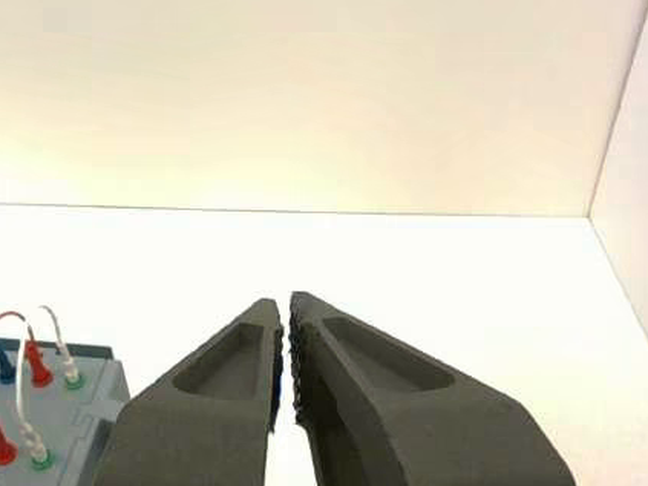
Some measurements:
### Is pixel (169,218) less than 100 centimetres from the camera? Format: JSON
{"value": true}

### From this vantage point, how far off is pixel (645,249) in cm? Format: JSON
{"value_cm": 58.0}

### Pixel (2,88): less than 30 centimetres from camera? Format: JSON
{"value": false}

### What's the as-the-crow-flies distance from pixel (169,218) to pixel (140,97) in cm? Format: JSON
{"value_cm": 13.5}

